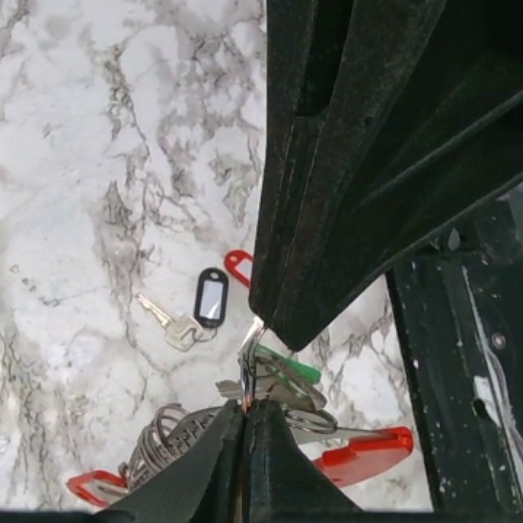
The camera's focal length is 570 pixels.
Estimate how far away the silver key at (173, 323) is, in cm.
40.1
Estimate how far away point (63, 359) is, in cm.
37.0
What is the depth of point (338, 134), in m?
0.105
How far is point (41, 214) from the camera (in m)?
0.407
